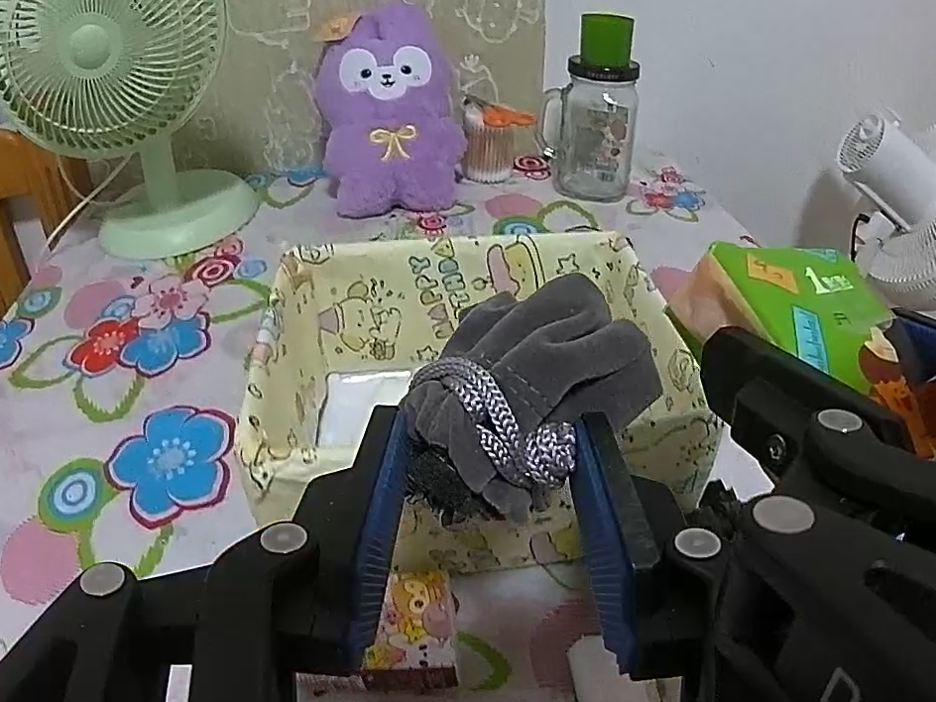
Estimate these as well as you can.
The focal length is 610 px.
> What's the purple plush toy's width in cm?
About 12.6 centimetres
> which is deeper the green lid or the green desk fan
The green lid
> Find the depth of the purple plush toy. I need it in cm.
About 56.0 centimetres
